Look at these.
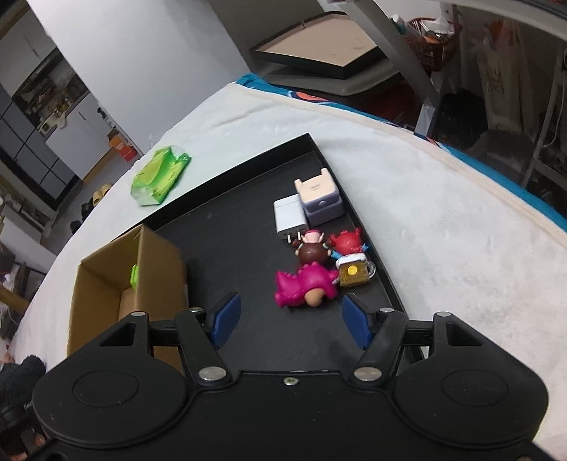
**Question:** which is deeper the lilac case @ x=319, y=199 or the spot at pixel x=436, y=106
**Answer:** The spot at pixel x=436, y=106.

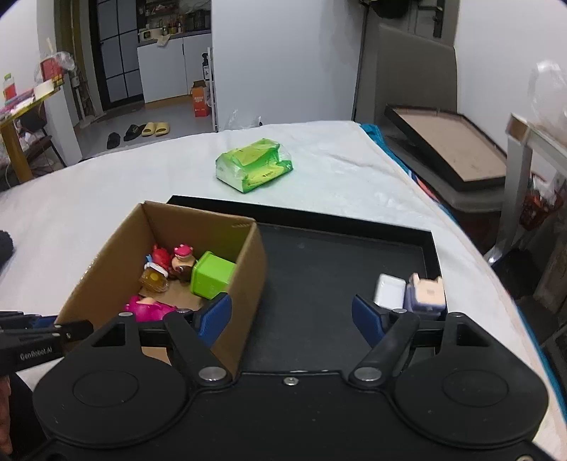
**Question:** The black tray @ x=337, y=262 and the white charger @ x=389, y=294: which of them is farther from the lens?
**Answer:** The black tray.

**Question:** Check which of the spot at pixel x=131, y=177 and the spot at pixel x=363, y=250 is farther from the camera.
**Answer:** The spot at pixel x=131, y=177.

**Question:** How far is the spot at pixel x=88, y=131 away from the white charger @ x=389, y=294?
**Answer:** Roughly 303.4 centimetres.

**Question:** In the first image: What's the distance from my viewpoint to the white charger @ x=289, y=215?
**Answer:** Roughly 31.5 centimetres.

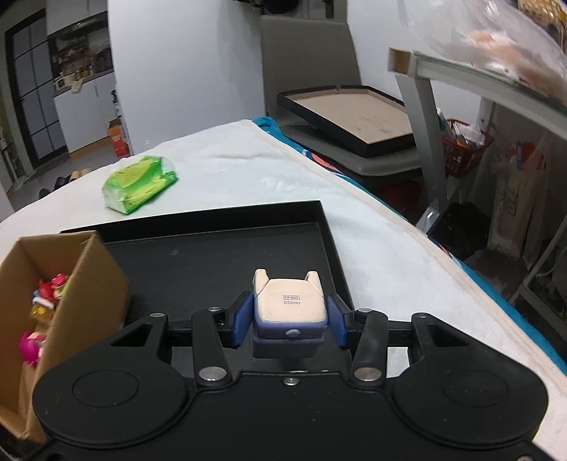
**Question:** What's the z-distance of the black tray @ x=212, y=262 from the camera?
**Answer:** Roughly 29.9 centimetres.

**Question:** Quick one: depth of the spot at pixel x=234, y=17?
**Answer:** Roughly 114.0 centimetres.

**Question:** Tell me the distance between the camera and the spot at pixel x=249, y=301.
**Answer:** Roughly 12.3 centimetres.

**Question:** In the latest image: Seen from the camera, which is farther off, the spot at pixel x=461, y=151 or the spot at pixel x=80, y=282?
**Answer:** The spot at pixel x=461, y=151.

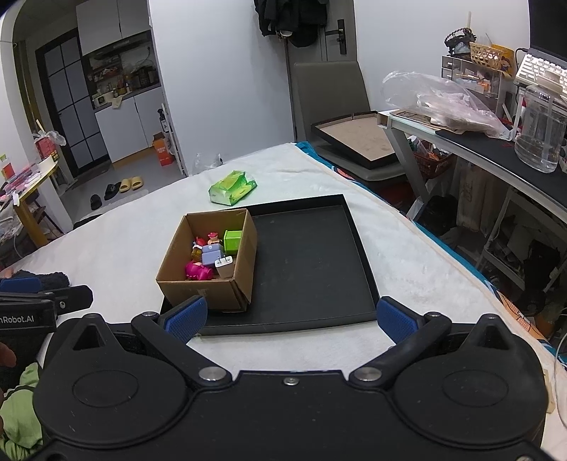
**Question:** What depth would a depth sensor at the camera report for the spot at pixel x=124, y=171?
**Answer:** Roughly 231.9 centimetres.

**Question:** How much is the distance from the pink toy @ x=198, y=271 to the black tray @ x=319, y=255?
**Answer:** Roughly 25.7 centimetres.

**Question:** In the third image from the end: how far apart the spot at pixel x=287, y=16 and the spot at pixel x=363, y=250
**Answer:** Roughly 145.4 centimetres.

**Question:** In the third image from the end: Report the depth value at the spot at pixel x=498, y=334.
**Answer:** Roughly 25.7 centimetres.

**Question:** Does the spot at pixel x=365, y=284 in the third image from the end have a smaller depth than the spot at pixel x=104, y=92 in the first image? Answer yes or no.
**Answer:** Yes.

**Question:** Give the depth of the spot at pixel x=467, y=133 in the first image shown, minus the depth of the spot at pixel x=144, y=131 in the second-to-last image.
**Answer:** -75.4 centimetres.

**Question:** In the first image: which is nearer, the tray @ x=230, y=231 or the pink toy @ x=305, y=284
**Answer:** The pink toy.

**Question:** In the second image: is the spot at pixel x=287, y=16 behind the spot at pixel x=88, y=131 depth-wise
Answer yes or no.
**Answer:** No.

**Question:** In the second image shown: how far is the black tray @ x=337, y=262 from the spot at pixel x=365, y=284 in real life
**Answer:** Roughly 4.9 centimetres.

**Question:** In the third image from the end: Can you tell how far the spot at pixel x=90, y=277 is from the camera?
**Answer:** Roughly 20.6 centimetres.

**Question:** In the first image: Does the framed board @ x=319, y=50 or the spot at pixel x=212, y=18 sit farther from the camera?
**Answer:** The spot at pixel x=212, y=18.

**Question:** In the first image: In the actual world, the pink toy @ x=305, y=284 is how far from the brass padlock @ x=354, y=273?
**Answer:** Roughly 4.9 centimetres.

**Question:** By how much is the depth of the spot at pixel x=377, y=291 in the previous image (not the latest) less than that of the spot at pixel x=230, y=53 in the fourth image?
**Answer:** 118.9 centimetres.

